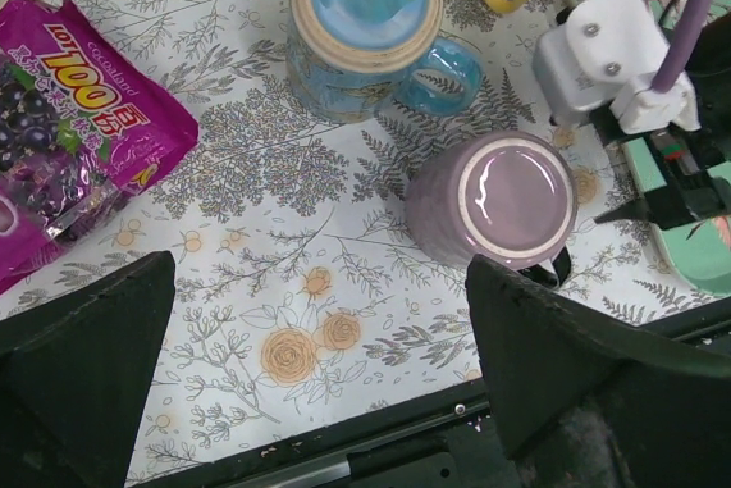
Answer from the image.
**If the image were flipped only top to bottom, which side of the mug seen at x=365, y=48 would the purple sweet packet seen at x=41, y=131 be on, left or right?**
left

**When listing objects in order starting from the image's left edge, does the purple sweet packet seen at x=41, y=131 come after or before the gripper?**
before

